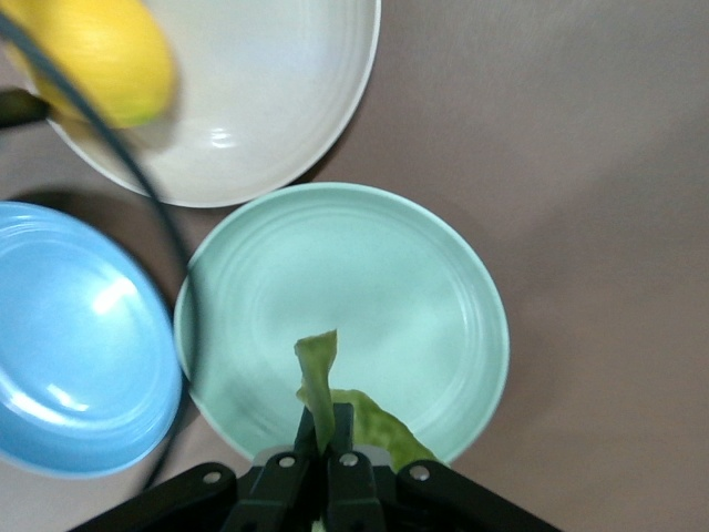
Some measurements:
Operator: Determine the distance from the spot at pixel 524,161 to the spot at pixel 453,42. In inches, please.
Robot: approximately 2.9 inches
Operator: distance from camera to the spot at pixel 628,409, in inches?
Robot: approximately 10.3 inches
Operator: So how far away from us is the mint plate at 366,287 in this picture, in inches?
Robot: approximately 10.0 inches
Operator: Out of the green lettuce at 319,372 and the spot at pixel 99,407, which is closer in?
Robot: the green lettuce at 319,372
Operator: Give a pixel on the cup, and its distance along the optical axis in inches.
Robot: I don't see the cup anywhere in the frame.
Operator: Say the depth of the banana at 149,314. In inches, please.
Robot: There isn't a banana in this view.
